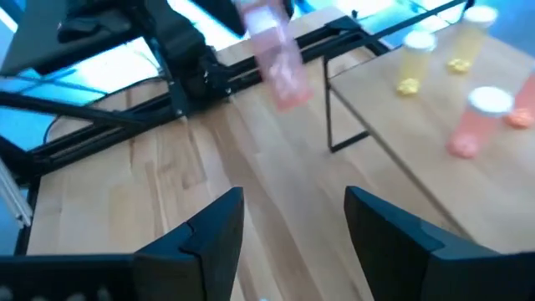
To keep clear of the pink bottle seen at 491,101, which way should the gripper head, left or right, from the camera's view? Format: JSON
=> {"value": "left"}
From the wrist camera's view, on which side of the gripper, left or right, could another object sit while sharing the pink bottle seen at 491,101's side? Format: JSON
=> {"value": "right"}
